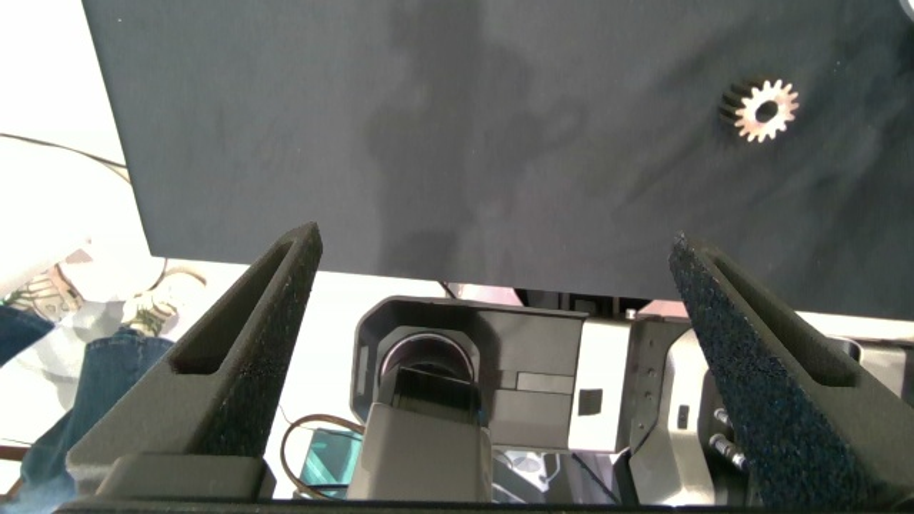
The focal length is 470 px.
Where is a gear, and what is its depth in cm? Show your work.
Pixel: (760, 104)
Opposite edges: (759, 80), (759, 142)
Size in the image = 142 - 80 = 62 px
Real size ≈ 4.1 cm
Depth = focal length * real size / size in the image = 470 * 4.1 / 62 = 31.1 cm
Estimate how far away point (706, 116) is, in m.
0.341
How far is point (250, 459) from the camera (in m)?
0.063
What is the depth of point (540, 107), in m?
0.339
